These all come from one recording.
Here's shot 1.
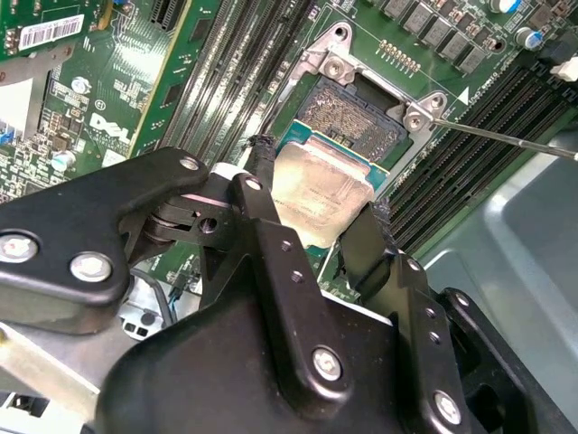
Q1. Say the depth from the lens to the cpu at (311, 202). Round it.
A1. 6 inches

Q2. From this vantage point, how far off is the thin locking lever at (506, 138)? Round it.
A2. 5 inches

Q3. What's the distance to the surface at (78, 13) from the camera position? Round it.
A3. 5 inches

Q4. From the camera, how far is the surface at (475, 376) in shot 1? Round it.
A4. 4 inches

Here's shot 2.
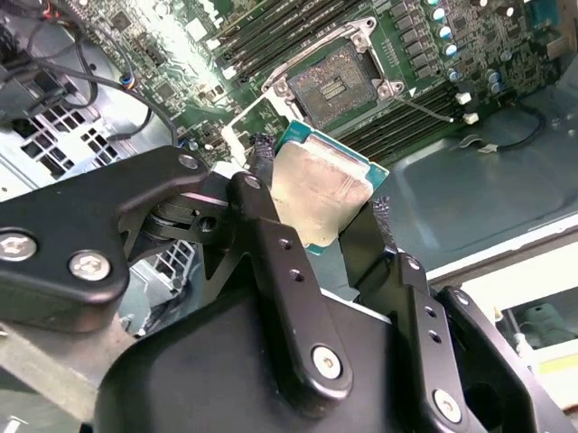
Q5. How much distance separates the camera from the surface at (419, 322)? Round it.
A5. 3 inches

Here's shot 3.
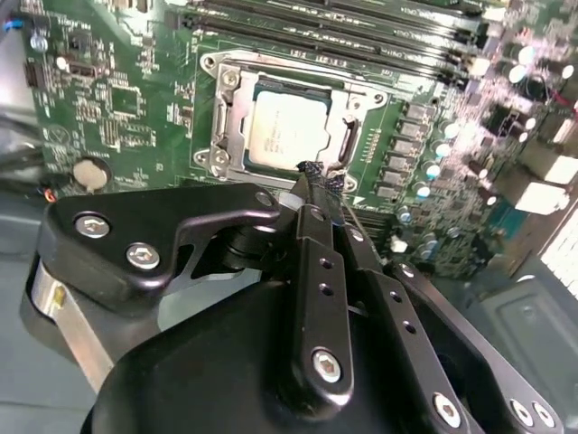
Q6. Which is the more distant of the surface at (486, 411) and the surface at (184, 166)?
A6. the surface at (184, 166)

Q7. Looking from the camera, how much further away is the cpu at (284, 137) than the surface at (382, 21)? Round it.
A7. 1 inch

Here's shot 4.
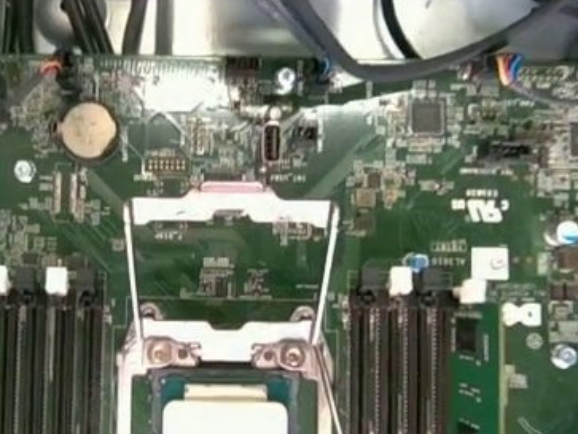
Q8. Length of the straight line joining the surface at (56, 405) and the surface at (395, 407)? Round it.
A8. 5 inches

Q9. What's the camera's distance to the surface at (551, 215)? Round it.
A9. 10 inches

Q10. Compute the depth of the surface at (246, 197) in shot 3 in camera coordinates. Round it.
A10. 4 inches

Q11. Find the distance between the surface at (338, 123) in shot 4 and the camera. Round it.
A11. 9 inches

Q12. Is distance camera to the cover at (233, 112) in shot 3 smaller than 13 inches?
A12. yes

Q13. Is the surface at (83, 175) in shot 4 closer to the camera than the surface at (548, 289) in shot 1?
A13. no

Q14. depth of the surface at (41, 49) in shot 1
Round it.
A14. 5 inches

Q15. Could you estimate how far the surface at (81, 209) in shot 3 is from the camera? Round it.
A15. 3 inches

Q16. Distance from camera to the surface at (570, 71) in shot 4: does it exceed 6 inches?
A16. yes

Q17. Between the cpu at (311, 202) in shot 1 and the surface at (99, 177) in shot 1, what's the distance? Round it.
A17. 3 inches

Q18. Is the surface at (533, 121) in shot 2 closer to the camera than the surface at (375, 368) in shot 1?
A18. no

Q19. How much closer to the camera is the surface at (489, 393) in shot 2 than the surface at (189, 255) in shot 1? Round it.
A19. 6 inches

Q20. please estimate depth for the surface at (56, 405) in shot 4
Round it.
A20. 8 inches

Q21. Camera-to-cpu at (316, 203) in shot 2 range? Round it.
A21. 6 inches

